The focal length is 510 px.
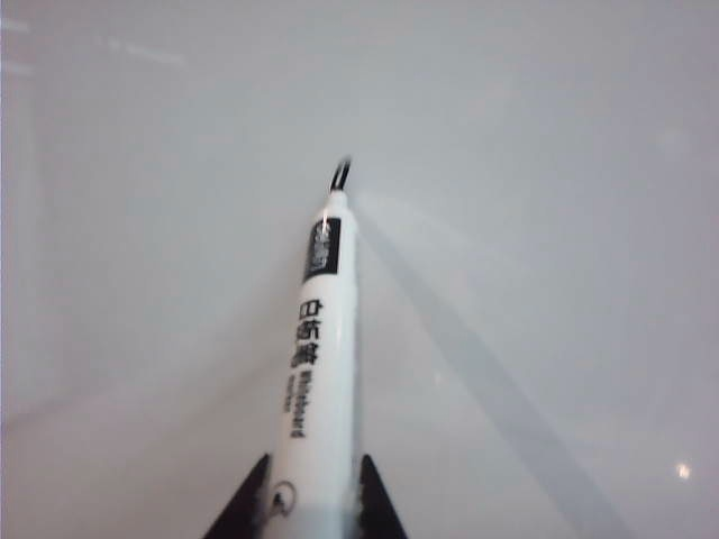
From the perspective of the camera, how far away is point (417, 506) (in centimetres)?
17.9

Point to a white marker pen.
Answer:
(320,359)

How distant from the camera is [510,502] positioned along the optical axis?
0.17m

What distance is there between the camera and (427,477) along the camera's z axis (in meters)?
0.18

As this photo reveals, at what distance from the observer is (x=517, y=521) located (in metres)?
0.17
